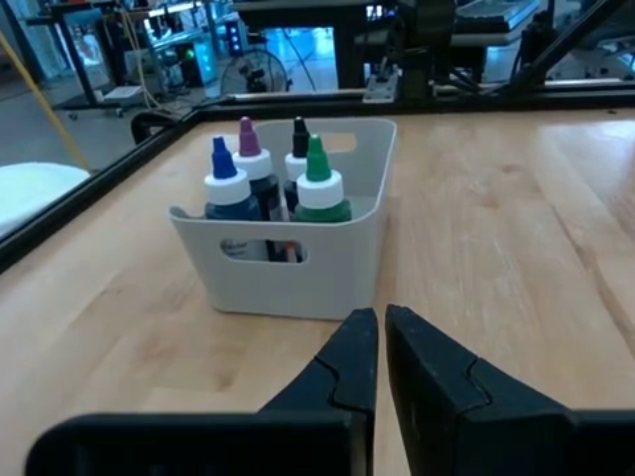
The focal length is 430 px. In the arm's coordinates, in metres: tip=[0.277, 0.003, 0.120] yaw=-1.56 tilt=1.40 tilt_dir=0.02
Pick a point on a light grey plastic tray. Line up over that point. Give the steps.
Light grey plastic tray: at (320, 288)
Where the gripper would land: below the picture
Error right in the picture ≈ -0.027 m
Error up in the picture ≈ 0.138 m
Picture right, in the arm's axes = (cos(yaw), sin(yaw)) = (cos(-1.56), sin(-1.56)) = (0.011, -1.000)
Picture up, in the arm's axes = (-sin(yaw), cos(yaw)) = (1.000, 0.011)
Move = error right × picture right + error up × picture up = -0.027 × (0.011, -1.000) + 0.138 × (1.000, 0.011) = (0.138, 0.029) m
Goal = tip + move = (0.277, 0.003) + (0.138, 0.029) = (0.415, 0.032) m
Distance to move = √(0.138² + 0.029²) = 0.141 m
Lined up before moving (within 0.02 m)? 0.141 ≥ 0.02, so no
